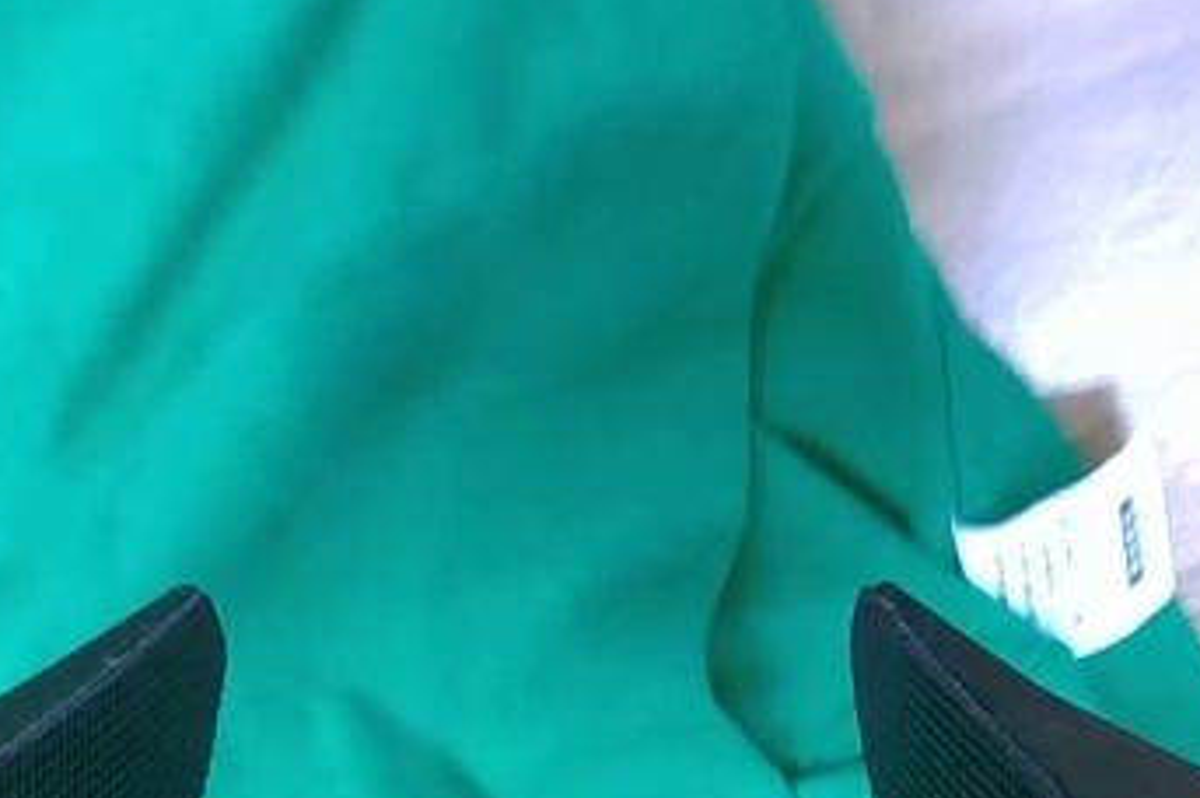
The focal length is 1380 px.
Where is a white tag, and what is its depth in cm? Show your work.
Location: (1082, 561)
Edge pixels: (1003, 601), (1163, 522)
Apparent span = √((1163 - 1003)² + (601 - 522)²) = 178 px
True span ≈ 2.5 cm
Depth = focal length · true span / apparent span = 1380 · 2.5 / 178 = 19.4 cm
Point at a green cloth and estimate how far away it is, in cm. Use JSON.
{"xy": [376, 236], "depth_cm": 18.5}
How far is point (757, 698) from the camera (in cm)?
21.1
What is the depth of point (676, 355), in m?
0.191
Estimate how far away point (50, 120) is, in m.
0.189
